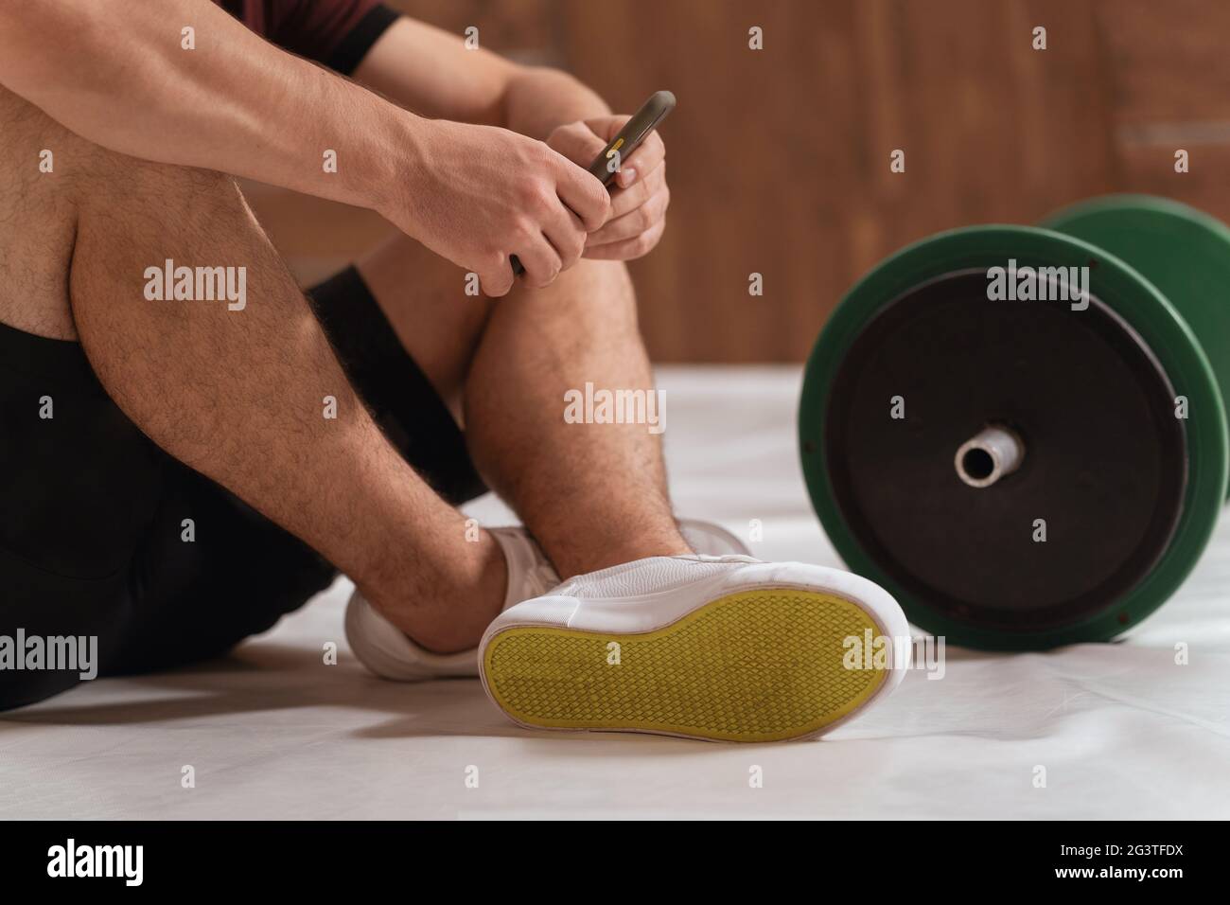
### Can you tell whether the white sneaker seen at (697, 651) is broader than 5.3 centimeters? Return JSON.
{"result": true}

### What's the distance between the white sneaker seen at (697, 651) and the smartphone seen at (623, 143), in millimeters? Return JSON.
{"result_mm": 359}

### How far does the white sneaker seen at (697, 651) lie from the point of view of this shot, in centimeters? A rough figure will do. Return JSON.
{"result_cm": 125}

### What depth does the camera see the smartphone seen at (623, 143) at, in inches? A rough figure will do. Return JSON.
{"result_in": 54}

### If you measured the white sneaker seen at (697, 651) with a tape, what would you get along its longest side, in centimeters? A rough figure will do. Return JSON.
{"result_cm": 26}

